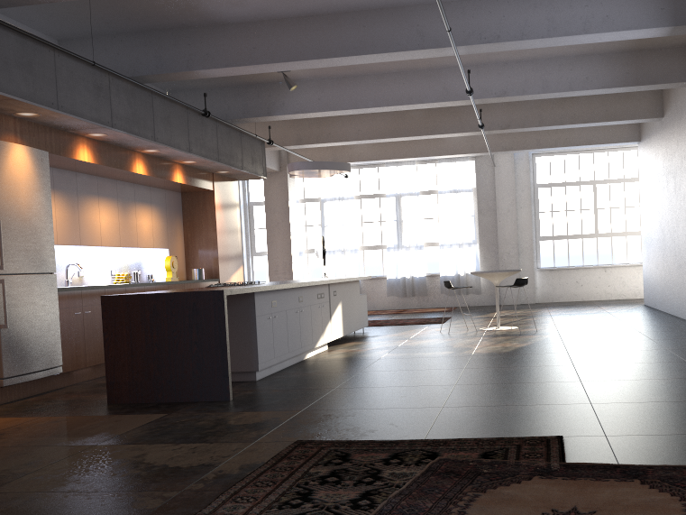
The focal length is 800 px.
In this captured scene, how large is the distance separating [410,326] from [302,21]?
22.1 ft

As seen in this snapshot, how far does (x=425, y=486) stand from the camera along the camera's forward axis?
3.74 meters

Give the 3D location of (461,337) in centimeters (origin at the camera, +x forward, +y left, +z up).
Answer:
(1157, -173, -118)

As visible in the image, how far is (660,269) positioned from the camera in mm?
14676

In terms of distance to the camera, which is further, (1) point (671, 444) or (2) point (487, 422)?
(2) point (487, 422)

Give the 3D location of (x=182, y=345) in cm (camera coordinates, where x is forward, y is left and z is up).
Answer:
(705, 139, -77)

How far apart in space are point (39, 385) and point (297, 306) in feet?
9.59

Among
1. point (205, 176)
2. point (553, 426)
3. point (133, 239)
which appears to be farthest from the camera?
point (205, 176)

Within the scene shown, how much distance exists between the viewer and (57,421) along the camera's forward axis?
253 inches

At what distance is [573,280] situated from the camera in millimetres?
19658

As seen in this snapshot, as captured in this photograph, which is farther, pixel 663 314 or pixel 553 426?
pixel 663 314

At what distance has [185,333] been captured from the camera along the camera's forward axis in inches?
277

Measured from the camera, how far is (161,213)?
1226cm

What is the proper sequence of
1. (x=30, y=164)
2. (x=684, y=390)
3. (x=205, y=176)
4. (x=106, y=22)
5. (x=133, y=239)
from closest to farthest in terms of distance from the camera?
(x=684, y=390)
(x=30, y=164)
(x=106, y=22)
(x=133, y=239)
(x=205, y=176)

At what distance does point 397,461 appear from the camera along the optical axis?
14.1ft

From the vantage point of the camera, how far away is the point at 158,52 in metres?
9.62

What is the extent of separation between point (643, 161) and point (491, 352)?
28.7 ft

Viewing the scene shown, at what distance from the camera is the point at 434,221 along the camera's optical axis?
20408mm

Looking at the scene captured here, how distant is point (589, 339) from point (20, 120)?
281 inches

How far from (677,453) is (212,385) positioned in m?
4.09

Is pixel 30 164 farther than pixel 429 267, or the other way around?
pixel 429 267

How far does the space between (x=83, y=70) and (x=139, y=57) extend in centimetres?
139

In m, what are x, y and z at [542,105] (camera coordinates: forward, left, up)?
(14.25, -3.58, 2.74)
